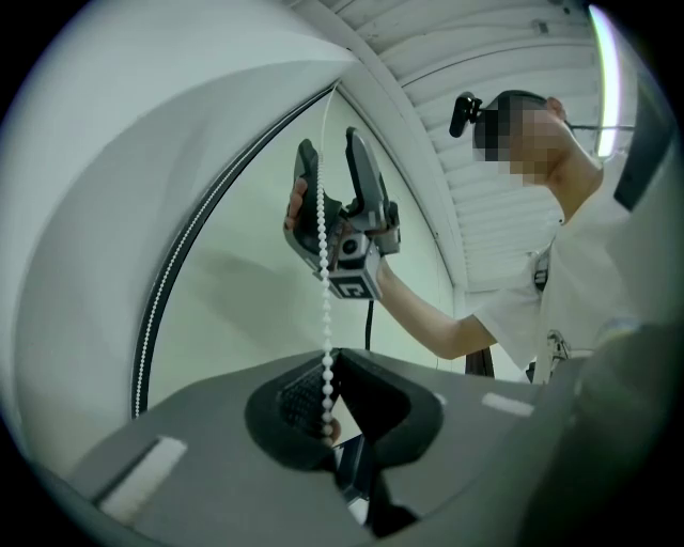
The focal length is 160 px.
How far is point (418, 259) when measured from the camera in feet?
3.33

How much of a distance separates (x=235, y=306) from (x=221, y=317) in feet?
0.09

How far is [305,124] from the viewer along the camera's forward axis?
393 millimetres

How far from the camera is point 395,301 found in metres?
0.26

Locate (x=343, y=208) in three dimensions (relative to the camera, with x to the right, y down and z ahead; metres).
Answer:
(0.005, -0.086, 0.211)

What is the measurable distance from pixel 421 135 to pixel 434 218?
2.579ft

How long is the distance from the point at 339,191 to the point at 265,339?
443 mm

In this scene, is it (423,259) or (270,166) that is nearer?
(270,166)

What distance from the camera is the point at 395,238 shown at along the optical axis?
18.5cm

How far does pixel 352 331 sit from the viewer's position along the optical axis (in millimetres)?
397

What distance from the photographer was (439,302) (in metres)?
1.45

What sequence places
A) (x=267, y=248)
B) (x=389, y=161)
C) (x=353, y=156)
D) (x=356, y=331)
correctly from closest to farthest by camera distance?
1. (x=353, y=156)
2. (x=267, y=248)
3. (x=356, y=331)
4. (x=389, y=161)

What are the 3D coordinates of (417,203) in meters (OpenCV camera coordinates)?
(0.686, -0.606, 1.285)

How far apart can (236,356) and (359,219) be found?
26.2cm

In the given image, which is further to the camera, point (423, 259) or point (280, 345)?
point (423, 259)

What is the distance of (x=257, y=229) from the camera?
0.26m

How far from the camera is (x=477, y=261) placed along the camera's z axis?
7.407 ft
